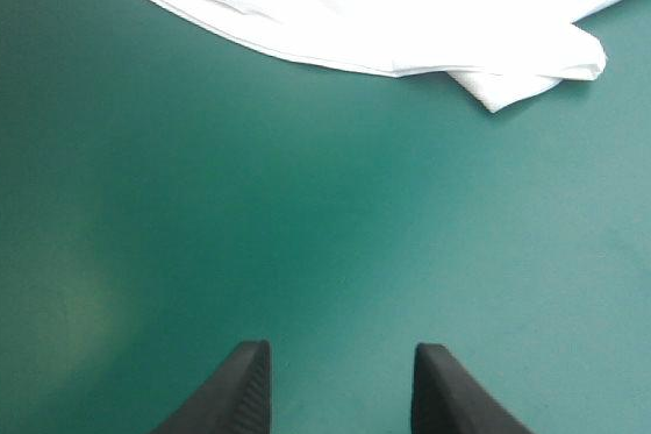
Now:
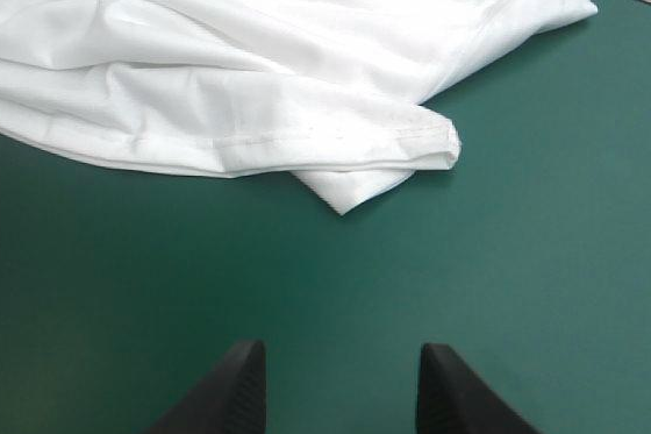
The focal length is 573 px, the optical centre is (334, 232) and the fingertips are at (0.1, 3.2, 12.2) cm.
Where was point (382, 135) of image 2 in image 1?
[535, 47]
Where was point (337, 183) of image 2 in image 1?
[490, 84]
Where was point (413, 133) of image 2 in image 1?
[564, 47]
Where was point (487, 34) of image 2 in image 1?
out of view
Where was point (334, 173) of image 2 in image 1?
[488, 75]
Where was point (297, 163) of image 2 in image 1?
[455, 65]
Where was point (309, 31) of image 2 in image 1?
out of view
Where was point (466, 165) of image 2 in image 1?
[609, 76]
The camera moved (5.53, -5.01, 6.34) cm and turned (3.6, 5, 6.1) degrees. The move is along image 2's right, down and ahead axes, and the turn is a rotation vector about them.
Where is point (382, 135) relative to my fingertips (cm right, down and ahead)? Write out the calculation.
Same point in image 1: (535, 47)
Lens distortion: small
With the camera's turn undone = (535, 47) rotated by (-3.6, -5, -6.1) degrees = (459, 73)
Shift in x = 459 − 382 = 77 px
Pixels from centre = 459 − 334 = 125 px
Depth = (focal length × move right − pixels from centre × move ahead) / shift = (573 × 5.53 − 125 × 6.34) / 77 = (3168.69 − 792.5) / 77 = 2376.19 / 77 = 30.9 cm
Right of the camera = (x − centre x) × depth / focal length = (382 − 334) × 30.9 / 573 = 2.6 cm
Down from the camera = (y − centre y) × depth / focal length = (135 − 232) × 30.9 / 573 = -5.2 cm
From the fingertips = (right, down, depth) − fingertips = (2.6, -5.2, 30.9) − (0.1, 3.2, 12.2) = (2.5, -8.4, 18.7) cm
Between the fingers? no
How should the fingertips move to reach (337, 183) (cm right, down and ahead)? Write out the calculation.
Same point in image 1: (490, 84)
Lens distortion: small
With the camera's turn undone = (490, 84) rotated by (-3.6, -5, -6.1) degrees = (422, 112)
Shift in x = 422 − 337 = 85 px
Pixels from centre = 422 − 334 = 88 px
Depth = (focal length × move right − pixels from centre × move ahead) / shift = (573 × 5.53 − 88 × 6.34) / 85 = (3168.69 − 557.92) / 85 = 2610.77 / 85 = 30.7 cm
Right of the camera = (x − centre x) × depth / focal length = (337 − 334) × 30.7 / 573 = 0.2 cm
Down from the camera = (y − centre y) × depth / focal length = (183 − 232) × 30.7 / 573 = -2.6 cm
From the fingertips = (right, down, depth) − fingertips = (0.2, -2.6, 30.7) − (0.1, 3.2, 12.2) = (0.1, -5.8, 18.5) cm
Between the fingers? no
